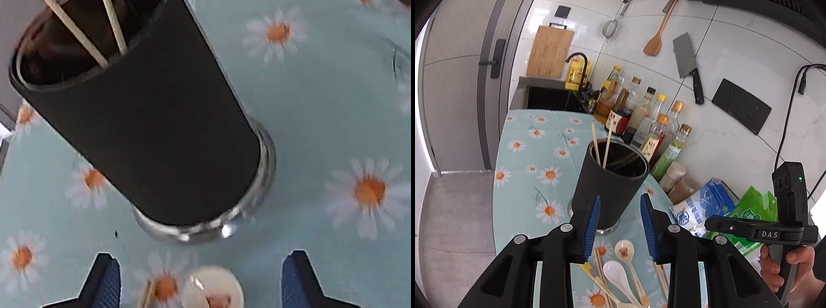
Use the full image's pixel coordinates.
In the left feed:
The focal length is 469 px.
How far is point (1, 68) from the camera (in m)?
1.64
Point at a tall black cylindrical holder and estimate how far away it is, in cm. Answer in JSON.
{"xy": [142, 103], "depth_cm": 23.1}
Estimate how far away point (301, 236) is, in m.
0.30
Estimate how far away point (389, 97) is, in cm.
32.9
